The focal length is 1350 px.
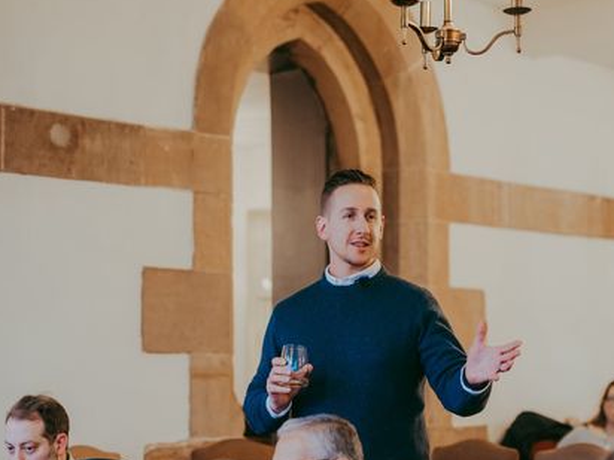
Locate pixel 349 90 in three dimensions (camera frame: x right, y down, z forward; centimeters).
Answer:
(24, -78, 756)

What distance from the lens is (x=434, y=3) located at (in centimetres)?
798

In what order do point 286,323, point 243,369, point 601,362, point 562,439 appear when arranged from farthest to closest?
point 243,369 → point 601,362 → point 562,439 → point 286,323

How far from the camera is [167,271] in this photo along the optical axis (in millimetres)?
6188

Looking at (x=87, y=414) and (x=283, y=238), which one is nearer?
(x=87, y=414)

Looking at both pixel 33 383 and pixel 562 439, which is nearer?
pixel 33 383

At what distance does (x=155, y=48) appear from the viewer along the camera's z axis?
246 inches

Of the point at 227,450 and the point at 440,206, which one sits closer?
the point at 227,450

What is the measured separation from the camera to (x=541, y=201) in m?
8.61

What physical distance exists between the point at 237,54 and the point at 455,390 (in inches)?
131

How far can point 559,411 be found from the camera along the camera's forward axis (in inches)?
338

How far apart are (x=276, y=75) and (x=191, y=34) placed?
150 centimetres

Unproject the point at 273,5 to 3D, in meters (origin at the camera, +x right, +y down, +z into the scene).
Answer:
(-0.17, -1.13, 6.83)

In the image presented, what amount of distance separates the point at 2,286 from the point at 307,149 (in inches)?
105

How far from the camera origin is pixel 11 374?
555cm

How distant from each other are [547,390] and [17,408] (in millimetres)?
5144

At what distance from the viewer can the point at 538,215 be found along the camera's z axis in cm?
858

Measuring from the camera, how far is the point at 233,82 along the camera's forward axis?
6585 millimetres

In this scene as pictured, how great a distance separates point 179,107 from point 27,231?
1.06 meters

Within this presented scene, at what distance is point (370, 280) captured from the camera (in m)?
3.87

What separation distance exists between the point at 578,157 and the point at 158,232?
382cm

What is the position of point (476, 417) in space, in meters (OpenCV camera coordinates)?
(1.00, 1.11, 7.89)

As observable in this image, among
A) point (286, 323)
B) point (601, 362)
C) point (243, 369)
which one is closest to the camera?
point (286, 323)
